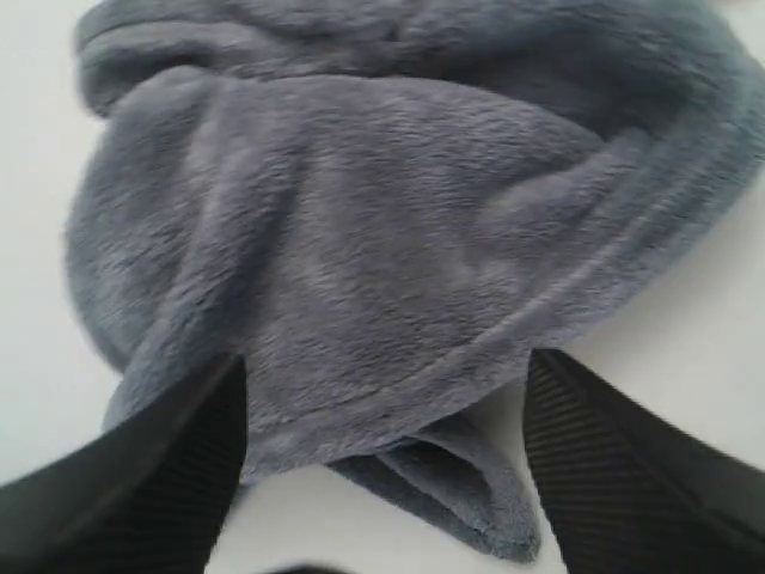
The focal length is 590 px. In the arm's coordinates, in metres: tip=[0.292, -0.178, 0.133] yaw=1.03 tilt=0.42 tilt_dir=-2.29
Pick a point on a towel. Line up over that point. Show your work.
Towel: pixel (395, 238)
Going straight down, the gripper lands at: (496, 280)
Offset right in the image ≈ -0.033 m
Offset up in the image ≈ 0.014 m
Image right, in the arm's axes = (cos(yaw), sin(yaw)) = (cos(1.03), sin(1.03)) = (0.515, 0.857)
Image up, in the arm's axes = (-sin(yaw), cos(yaw)) = (-0.857, 0.515)
Move = offset right × image right + offset up × image up = -0.033 × (0.515, 0.857) + 0.014 × (-0.857, 0.515) = (-0.029, -0.021) m
New position = tip + move = (0.292, -0.178) + (-0.029, -0.021) = (0.263, -0.199) m
Length of the move = √((-0.029)² + (-0.021)²) = 0.036 m
Lined up before moving (within 0.02 m)? 0.036 ≥ 0.02, so no
